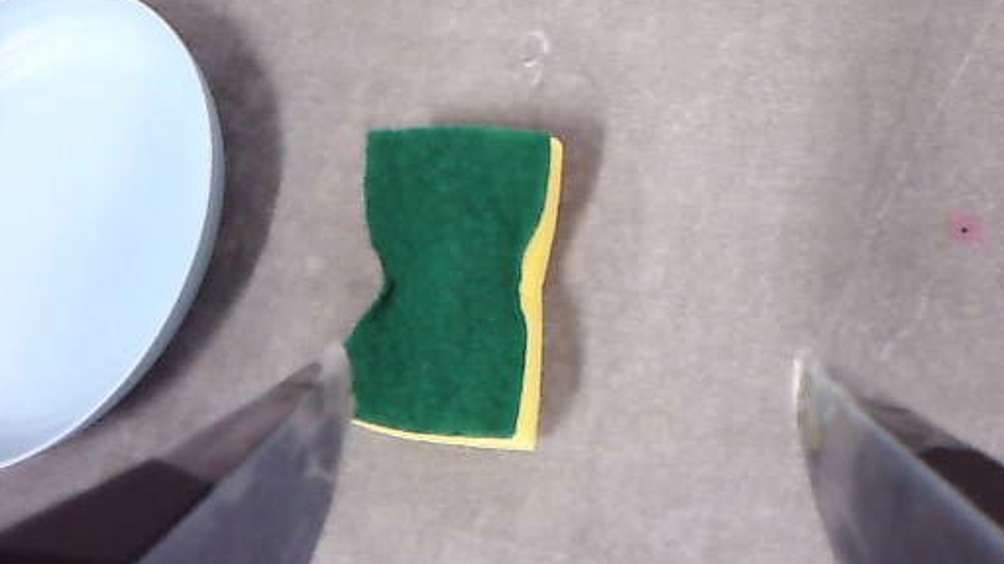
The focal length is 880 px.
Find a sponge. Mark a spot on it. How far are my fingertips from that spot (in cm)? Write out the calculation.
Where the fingertips would meet: at (574, 376), depth ≈ 13.4 cm
Sponge: at (445, 350), depth ≈ 27.3 cm
Ahead = object depth - fingertip depth = 27.3 - 13.4 = 13.9 cm
Right of the fingertips ≈ -4.0 cm
Down from the fingertips ≈ 1.9 cm
Total distance = sqrt(ahead^2 + right^2 + down^2) = sqrt(13.9^2 + (-4.0)^2 + 1.9^2) = 14.6 cm
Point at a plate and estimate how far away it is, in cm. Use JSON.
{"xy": [77, 128], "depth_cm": 37.7}
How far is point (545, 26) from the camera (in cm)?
33.5
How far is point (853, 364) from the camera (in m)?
0.273
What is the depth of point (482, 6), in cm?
34.5
